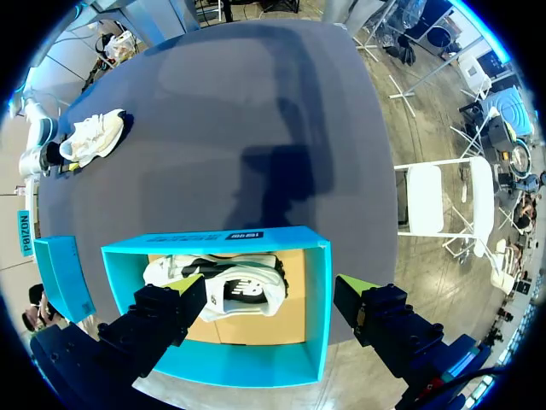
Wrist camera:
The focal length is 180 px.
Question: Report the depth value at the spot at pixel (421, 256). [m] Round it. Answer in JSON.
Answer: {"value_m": 1.19}

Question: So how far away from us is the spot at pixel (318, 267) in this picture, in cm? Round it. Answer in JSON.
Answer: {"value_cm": 24}

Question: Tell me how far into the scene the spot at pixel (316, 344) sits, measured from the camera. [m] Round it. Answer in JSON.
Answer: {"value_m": 0.25}

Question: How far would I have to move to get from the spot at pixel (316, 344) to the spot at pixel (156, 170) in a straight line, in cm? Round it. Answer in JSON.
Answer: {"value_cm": 48}

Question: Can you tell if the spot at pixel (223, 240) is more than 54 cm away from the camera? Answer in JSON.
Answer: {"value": false}

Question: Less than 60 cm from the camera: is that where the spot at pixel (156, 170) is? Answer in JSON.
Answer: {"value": true}

